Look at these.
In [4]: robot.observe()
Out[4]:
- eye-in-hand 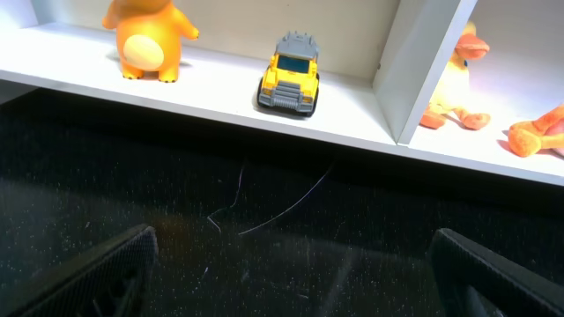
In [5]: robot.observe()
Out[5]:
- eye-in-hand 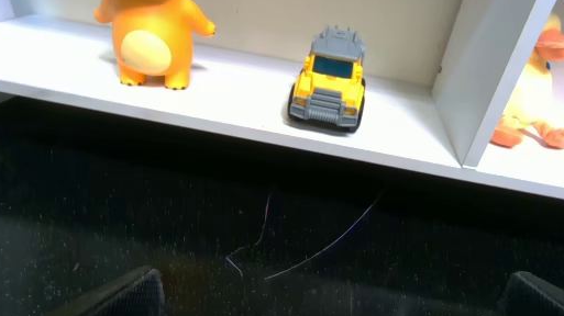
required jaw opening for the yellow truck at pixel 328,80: 53 mm
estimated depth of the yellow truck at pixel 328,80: 285 mm
